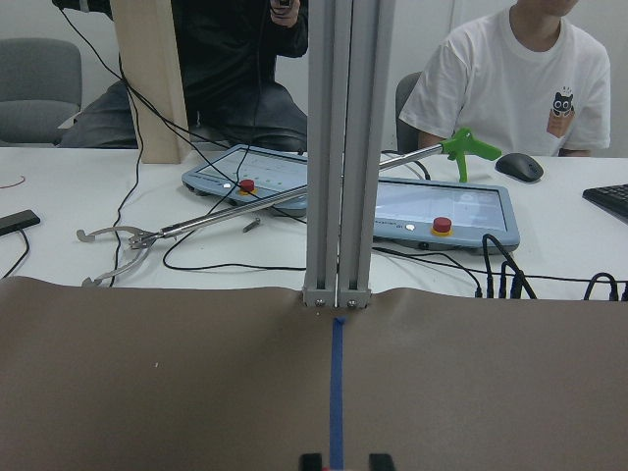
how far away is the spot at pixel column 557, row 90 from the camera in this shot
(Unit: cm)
Looks like 119.4cm.

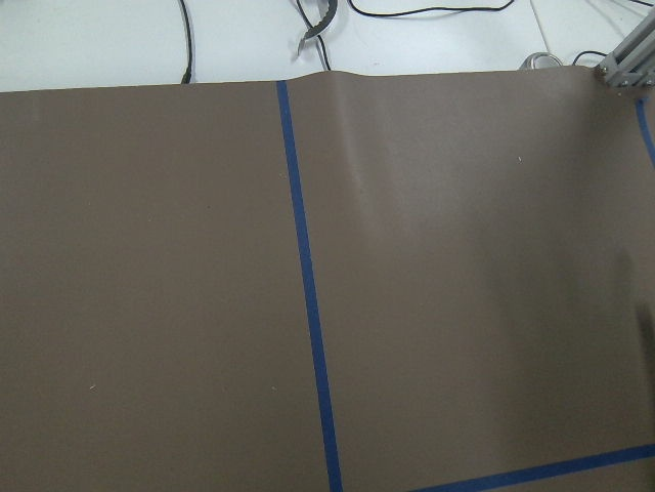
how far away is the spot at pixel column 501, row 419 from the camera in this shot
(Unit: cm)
Looks like 41.0cm.

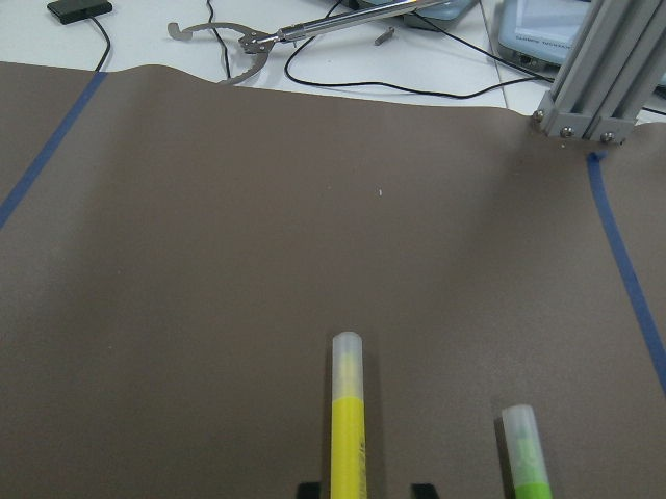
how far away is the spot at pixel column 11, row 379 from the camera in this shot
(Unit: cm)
Looks like 23.8cm.

